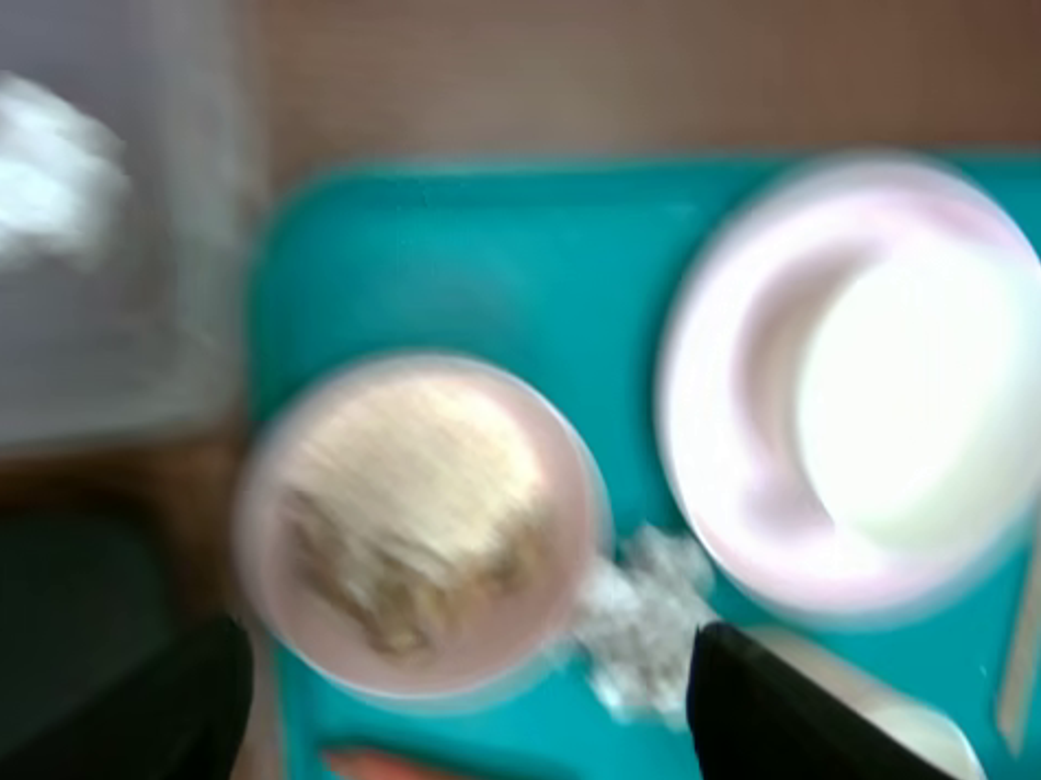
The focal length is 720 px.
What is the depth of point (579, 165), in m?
0.267
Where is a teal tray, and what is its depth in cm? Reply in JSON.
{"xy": [507, 264], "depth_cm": 27.8}
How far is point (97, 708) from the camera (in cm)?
6.6
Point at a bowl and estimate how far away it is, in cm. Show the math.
Pixel: (507, 634)
Edge pixels: (252, 460), (580, 591)
Apparent size = sqrt((580 - 252)^2 + (591 - 460)^2) = 353 px
True size ≈ 12.5 cm
Distance from the camera = focal length * true size / apparent size = 720 * 12.5 / 353 = 25.5 cm
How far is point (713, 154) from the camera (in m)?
0.289
